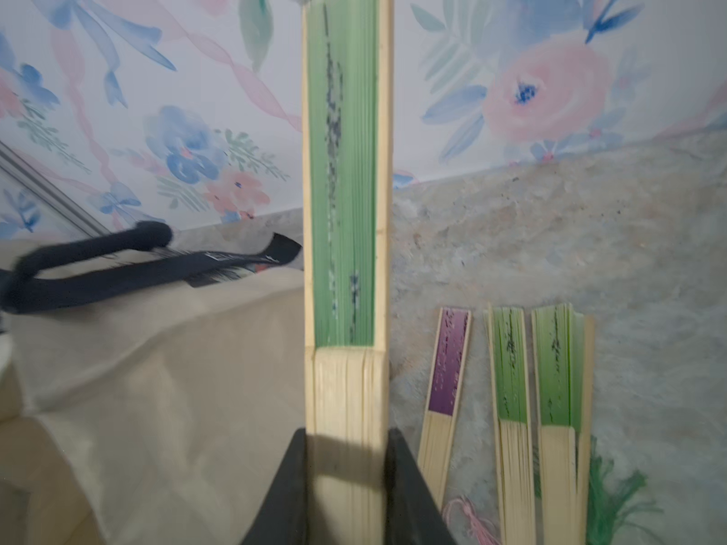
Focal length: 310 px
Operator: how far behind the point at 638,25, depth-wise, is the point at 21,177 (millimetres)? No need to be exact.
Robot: 301 millimetres
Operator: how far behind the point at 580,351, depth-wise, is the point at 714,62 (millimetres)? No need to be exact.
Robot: 71 millimetres
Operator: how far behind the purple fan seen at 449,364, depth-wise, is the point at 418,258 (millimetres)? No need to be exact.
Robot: 109 millimetres
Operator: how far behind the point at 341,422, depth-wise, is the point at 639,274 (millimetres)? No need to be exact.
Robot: 254 millimetres
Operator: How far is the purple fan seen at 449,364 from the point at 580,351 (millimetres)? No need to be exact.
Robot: 123 millimetres
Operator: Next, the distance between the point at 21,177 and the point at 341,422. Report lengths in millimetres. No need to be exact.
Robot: 967 millimetres
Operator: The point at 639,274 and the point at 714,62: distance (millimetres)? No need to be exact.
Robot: 266 millimetres
